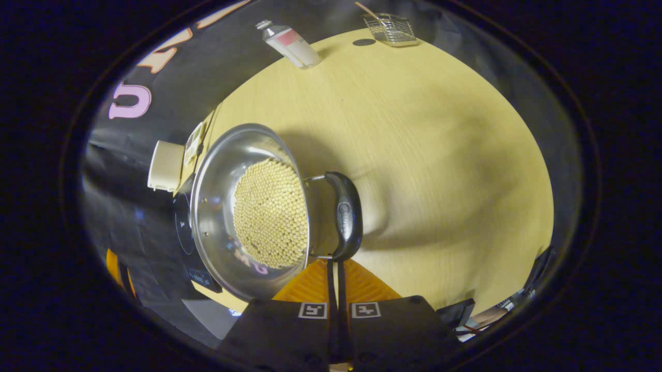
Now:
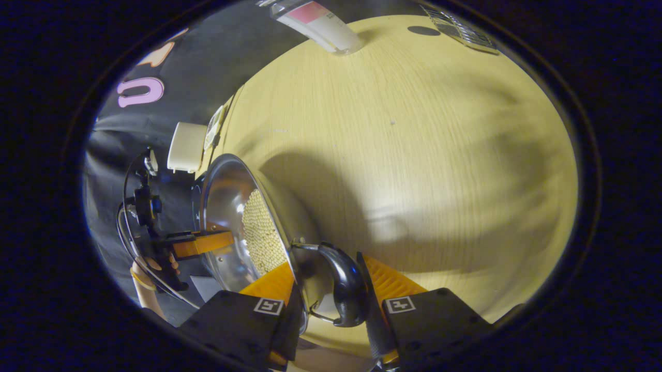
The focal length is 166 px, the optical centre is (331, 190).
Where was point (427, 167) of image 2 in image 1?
[369, 115]
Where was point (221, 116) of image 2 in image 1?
[201, 131]
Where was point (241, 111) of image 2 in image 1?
[223, 123]
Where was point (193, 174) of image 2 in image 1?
[172, 193]
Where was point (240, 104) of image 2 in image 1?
[221, 117]
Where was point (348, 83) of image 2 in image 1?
[313, 86]
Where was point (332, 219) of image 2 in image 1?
[315, 164]
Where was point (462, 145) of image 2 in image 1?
[387, 101]
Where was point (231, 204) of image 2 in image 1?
[223, 187]
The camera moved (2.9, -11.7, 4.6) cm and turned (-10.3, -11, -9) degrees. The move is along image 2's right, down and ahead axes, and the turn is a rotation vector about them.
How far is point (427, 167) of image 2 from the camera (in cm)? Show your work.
Same point in image 1: (369, 115)
Lens distortion: too large to triangulate
Depth by eye ≈ 12.0 cm
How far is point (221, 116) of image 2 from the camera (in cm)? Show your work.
Same point in image 1: (201, 131)
Lens distortion: too large to triangulate
Depth by eye ≈ 43.6 cm
